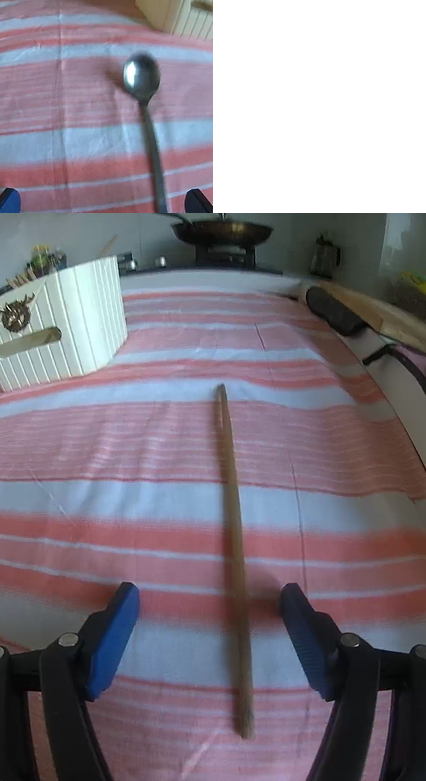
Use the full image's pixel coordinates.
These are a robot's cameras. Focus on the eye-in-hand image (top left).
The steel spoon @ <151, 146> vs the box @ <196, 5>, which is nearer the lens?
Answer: steel spoon
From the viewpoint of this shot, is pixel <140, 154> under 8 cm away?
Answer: no
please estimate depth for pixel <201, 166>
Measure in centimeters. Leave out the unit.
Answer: 14
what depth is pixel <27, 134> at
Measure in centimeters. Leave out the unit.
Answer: 14
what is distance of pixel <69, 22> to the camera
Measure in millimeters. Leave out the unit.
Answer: 252
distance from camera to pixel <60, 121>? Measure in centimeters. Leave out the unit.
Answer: 15
